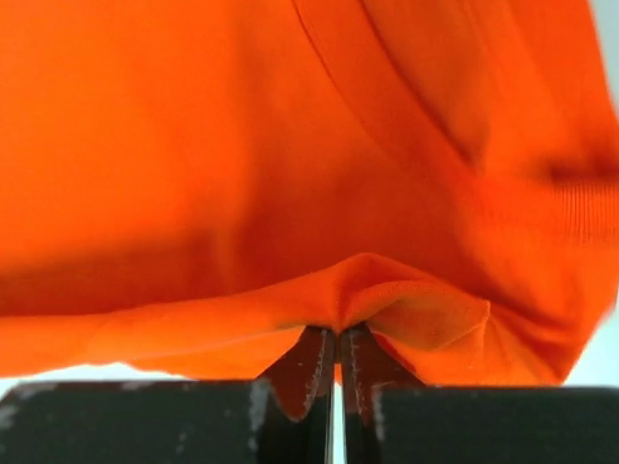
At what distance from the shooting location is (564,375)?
173 mm

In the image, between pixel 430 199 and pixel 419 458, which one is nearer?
pixel 419 458

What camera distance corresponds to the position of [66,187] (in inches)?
7.30

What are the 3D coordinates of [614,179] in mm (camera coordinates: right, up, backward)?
(96, 17, -148)

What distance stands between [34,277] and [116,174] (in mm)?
57

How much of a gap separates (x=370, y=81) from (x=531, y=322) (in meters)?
0.100

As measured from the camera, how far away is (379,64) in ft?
0.506

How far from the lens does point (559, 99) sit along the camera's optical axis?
0.482ft

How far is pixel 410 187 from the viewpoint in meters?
0.164

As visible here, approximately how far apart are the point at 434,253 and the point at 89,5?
0.454 ft

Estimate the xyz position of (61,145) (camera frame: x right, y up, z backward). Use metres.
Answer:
(-0.089, 0.031, -0.180)

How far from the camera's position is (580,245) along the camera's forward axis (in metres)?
0.155

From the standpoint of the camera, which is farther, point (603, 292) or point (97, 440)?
point (603, 292)

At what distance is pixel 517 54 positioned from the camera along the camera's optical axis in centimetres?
14.5

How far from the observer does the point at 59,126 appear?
17.8cm

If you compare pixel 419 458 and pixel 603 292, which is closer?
pixel 419 458

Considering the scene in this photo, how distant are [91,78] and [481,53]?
0.128 metres

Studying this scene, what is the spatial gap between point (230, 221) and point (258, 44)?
6.1 cm

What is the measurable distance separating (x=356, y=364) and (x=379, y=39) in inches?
4.22

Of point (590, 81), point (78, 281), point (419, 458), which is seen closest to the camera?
point (419, 458)

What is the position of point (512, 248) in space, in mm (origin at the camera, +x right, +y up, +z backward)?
(68, -5, -160)

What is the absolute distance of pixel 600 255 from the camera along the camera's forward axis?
156 millimetres

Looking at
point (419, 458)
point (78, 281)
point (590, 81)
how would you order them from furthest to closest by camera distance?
point (78, 281)
point (590, 81)
point (419, 458)
